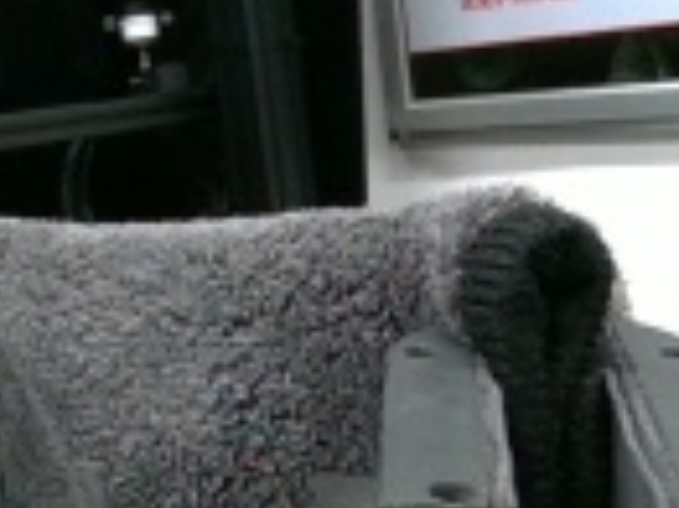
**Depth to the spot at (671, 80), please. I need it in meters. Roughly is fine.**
1.3 m

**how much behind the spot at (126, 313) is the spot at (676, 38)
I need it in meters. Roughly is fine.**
1.2 m

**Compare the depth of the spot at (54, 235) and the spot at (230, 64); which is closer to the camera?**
the spot at (54, 235)

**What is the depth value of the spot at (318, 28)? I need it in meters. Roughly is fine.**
1.5 m

